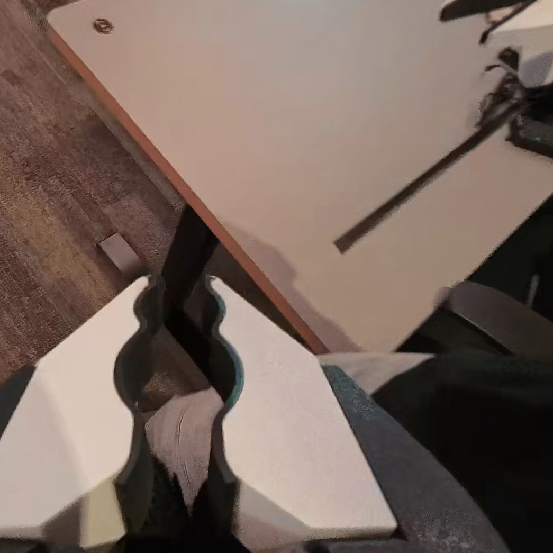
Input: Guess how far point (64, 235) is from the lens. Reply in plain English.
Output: From the viewpoint of this photo, point (64, 235) is 1209 mm away.
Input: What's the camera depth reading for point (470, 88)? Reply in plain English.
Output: Point (470, 88) lies at roughly 1029 mm from the camera.
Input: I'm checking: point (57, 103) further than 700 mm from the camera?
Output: yes
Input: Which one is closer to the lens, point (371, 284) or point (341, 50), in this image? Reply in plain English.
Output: Looking at point (371, 284) and point (341, 50), the camera sits closer to point (371, 284).
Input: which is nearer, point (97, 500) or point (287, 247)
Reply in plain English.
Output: In this photo, of point (97, 500) and point (287, 247), the one closer to the camera is point (97, 500).
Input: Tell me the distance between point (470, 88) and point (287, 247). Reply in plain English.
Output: Measured in 3D, the distance from point (470, 88) to point (287, 247) is 601 mm.
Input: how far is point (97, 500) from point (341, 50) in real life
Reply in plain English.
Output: The distance of point (341, 50) from point (97, 500) is about 991 mm.
